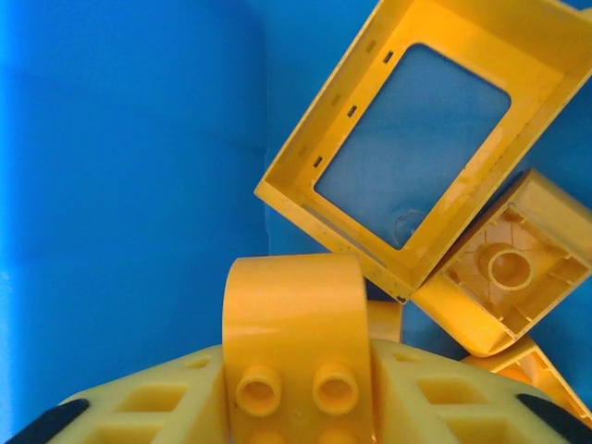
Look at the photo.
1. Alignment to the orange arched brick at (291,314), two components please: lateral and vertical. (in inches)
left: 0.1 / up: 0.9
